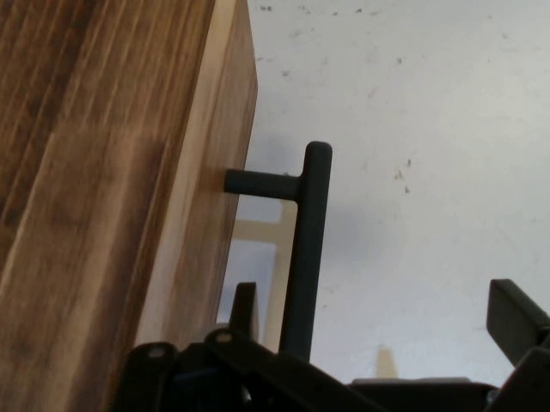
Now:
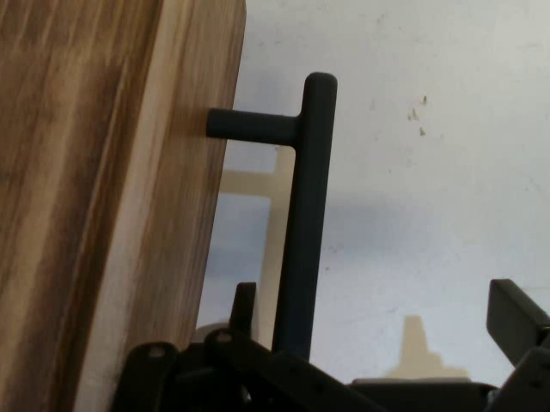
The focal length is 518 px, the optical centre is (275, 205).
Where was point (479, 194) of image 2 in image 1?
[456, 244]
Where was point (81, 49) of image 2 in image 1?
[134, 127]
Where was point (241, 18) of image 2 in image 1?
[253, 93]
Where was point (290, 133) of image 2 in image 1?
[293, 190]
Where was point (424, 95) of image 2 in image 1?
[409, 158]
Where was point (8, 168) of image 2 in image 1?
[76, 217]
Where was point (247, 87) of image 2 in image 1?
[257, 149]
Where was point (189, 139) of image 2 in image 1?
[211, 195]
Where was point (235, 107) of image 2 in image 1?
[246, 167]
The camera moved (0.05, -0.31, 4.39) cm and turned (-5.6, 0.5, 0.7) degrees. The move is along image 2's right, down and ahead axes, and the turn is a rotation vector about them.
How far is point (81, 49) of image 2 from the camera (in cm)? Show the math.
In image 1: (134, 127)
Lens distortion: small
With the camera's turn undone = (134, 127) rotated by (5.6, -0.5, -0.7) degrees = (125, 76)
Shift in x = 125 - 81 = 44 px
Pixels from centre = 125 - 275 = -150 px
Depth = (focal length * move right - pixels from centre * move ahead) / shift = (518 * 0.05 - (-150) * 4.39) / 44 = (25.9 - (-658.5)) / 44 = 684.4 / 44 = 15.6 cm
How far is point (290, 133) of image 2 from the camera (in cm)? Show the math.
In image 1: (293, 190)
Lens distortion: small
With the camera's turn undone = (293, 190) rotated by (5.6, -0.5, -0.7) degrees = (288, 139)
Shift in y = 139 - 133 = 6 px, too small to triangulate
Depth by eye ≈ 22.5 cm
